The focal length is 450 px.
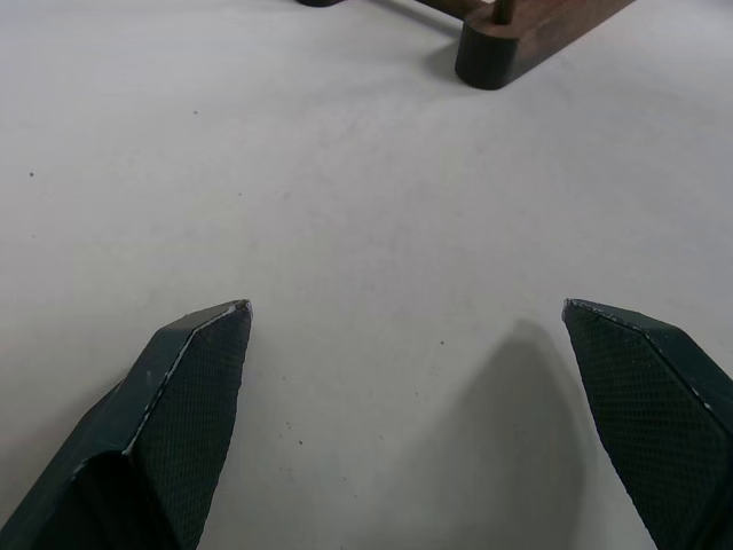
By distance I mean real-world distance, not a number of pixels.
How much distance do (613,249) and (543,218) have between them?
0.02 meters

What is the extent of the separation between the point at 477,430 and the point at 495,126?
4.42 inches

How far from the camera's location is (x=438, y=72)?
182 millimetres

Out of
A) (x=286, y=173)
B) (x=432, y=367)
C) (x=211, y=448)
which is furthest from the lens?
(x=286, y=173)

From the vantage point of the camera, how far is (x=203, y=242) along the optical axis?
12.2 centimetres

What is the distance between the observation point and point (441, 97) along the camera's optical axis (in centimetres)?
17.2

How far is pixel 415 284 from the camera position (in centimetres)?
11.8

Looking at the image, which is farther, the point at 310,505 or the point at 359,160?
the point at 359,160

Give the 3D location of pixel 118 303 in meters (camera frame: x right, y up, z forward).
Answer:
(-0.060, -0.006, 0.109)

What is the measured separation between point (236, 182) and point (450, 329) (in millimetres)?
77

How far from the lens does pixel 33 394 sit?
0.309 ft

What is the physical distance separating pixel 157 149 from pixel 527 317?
0.12 metres

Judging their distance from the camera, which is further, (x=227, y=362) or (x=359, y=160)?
(x=359, y=160)

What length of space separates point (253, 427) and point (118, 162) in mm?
97

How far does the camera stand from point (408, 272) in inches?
4.75

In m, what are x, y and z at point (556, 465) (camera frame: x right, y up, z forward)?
(0.038, -0.038, 0.092)

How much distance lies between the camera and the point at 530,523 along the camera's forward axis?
85mm

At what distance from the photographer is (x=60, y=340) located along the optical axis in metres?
0.10

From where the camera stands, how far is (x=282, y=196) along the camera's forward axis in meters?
0.14

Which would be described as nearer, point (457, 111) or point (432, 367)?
point (432, 367)

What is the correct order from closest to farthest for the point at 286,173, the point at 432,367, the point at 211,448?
the point at 211,448, the point at 432,367, the point at 286,173

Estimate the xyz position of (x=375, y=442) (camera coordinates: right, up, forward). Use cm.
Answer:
(0.2, -3.4, 9.4)

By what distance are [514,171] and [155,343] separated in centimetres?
12.1
